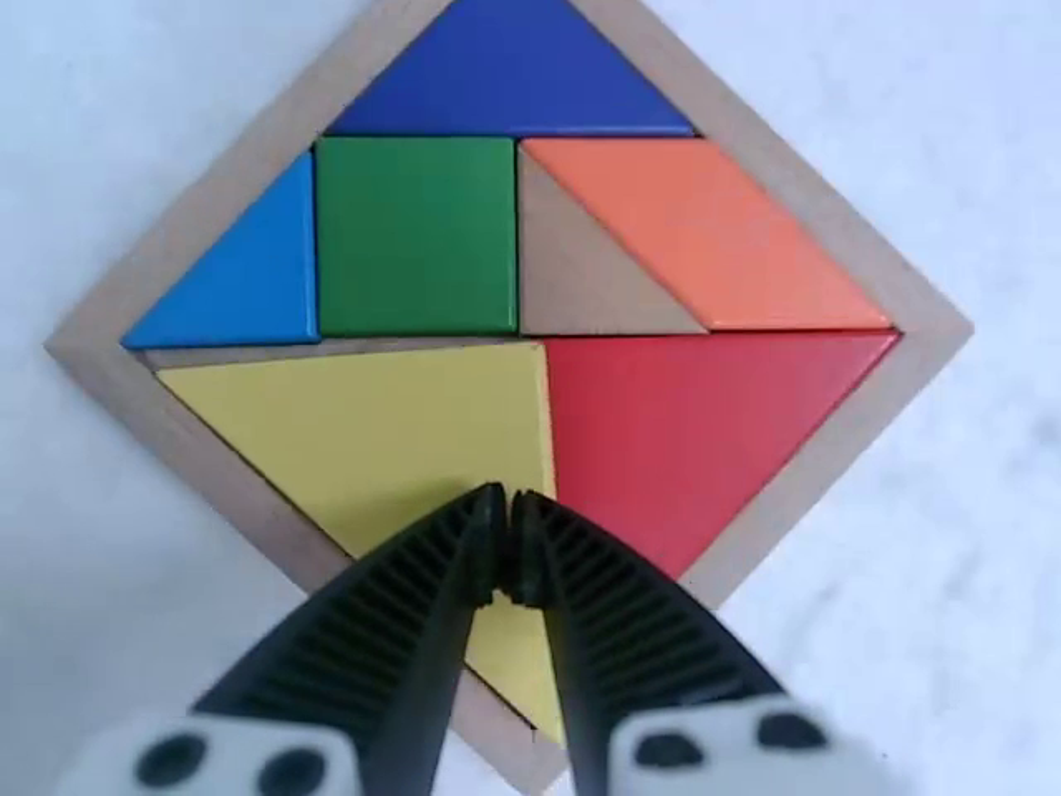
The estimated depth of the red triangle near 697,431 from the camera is 0.138 m.
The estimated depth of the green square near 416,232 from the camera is 0.135 m.
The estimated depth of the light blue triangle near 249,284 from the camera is 0.133 m.
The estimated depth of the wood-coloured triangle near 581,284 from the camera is 0.137 m.
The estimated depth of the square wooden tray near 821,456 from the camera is 0.140 m.
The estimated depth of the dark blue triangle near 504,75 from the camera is 0.136 m.
